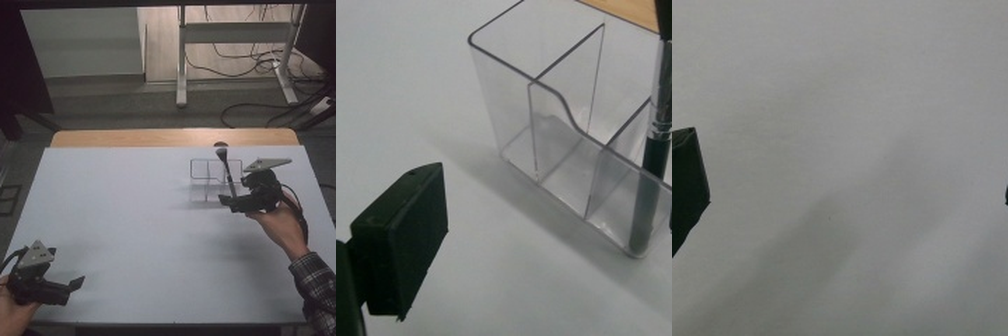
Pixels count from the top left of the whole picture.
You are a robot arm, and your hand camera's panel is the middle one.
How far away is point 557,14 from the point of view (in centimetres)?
16.9

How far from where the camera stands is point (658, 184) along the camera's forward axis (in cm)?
10.6

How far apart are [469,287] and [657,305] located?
110 millimetres

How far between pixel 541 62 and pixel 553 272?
13.4 cm

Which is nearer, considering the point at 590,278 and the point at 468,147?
the point at 590,278

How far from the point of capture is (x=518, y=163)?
0.717ft

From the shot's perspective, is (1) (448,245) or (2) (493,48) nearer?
(2) (493,48)

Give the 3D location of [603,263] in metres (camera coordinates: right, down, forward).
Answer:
(0.061, 0.059, 0.182)

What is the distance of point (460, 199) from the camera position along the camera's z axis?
22.1 cm

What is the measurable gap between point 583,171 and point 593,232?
6.1cm

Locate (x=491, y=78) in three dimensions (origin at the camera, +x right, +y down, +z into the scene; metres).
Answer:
(-0.007, -0.046, 0.157)

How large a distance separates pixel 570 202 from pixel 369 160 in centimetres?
16.3

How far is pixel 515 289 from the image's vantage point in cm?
18.3

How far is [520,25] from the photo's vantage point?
0.17 meters

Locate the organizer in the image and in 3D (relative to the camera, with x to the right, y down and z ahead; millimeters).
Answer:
(563, 133), at (28, -16, 140)

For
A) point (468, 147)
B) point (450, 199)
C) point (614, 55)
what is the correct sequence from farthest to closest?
point (468, 147) > point (450, 199) > point (614, 55)

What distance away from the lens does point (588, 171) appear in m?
0.15

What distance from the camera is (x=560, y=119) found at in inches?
5.27
